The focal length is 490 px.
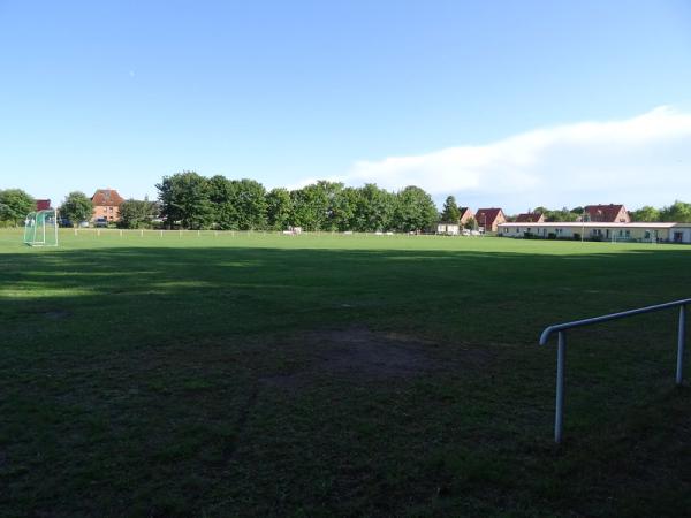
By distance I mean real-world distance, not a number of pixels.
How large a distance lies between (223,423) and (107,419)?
1236 mm

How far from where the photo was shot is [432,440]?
15.7 ft

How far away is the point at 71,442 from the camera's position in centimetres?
458

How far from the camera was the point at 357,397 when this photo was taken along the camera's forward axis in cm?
597

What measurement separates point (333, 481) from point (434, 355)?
4.36 m

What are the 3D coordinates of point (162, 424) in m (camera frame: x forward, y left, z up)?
(5.03, 1.88, -1.70)

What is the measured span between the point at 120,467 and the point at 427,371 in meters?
4.33

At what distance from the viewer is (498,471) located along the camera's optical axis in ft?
13.7

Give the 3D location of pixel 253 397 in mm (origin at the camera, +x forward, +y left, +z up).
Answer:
(5875, 1098, -1665)

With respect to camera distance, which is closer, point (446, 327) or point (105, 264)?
point (446, 327)

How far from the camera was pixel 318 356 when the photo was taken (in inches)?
307

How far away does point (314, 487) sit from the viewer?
12.8ft

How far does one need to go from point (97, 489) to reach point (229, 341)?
4.94m

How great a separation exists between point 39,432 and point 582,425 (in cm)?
552

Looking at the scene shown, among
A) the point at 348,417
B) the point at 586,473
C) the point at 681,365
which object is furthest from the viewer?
the point at 681,365

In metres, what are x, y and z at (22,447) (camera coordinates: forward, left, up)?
(4.45, 2.93, -1.71)

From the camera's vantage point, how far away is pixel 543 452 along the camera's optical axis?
4582 mm

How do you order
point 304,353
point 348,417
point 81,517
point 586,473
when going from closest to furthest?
point 81,517, point 586,473, point 348,417, point 304,353

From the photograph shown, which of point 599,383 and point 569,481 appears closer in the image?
point 569,481

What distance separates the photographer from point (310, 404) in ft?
18.6

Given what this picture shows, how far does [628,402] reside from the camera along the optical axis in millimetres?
5957

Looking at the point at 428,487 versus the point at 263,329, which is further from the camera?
the point at 263,329

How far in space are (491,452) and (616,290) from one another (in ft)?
48.7
